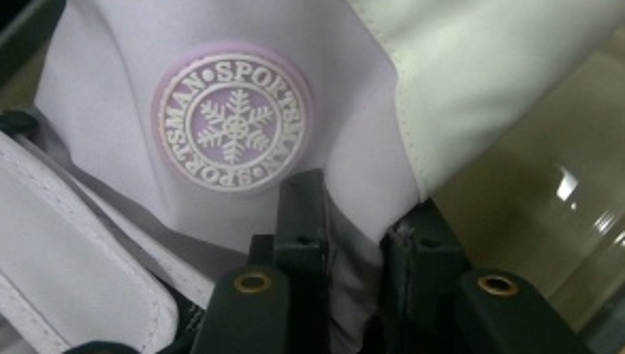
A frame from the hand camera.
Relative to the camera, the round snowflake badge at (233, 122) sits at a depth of 92 mm.
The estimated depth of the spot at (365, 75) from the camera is 91 mm.
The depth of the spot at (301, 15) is 87 mm.
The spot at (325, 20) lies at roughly 88 mm from the camera.
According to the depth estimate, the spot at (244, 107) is 92 mm from the camera.
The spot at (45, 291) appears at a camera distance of 86 mm.
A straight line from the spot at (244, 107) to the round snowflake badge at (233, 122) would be 4 mm long.
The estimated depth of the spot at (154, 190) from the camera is 97 mm.
